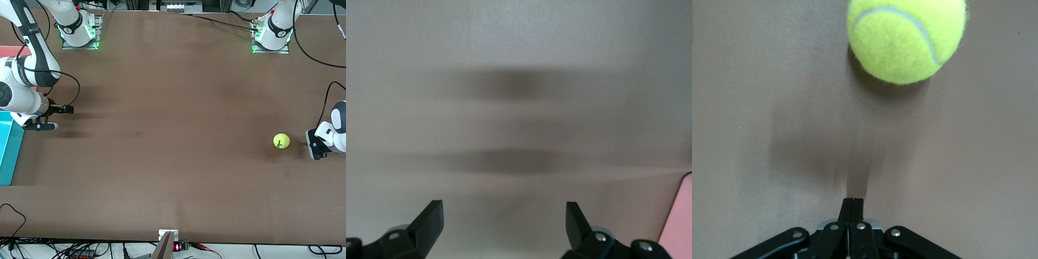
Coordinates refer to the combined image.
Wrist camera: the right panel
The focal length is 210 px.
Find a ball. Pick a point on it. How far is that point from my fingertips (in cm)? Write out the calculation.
Where the fingertips would meet: at (853, 210), depth ≈ 16.4 cm
Ball: at (905, 38), depth ≈ 10.7 cm
Ahead = object depth - fingertip depth = 10.7 - 16.4 = -5.7 cm
Right of the fingertips ≈ 3.0 cm
Down from the fingertips ≈ -11.0 cm
Straight-line distance = √(ahead² + right² + down²) = √((-5.7)² + 3.0² + (-11.0)²) = 12.7 cm
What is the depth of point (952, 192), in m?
0.176
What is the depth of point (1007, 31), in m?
0.163
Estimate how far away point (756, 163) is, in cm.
14.3
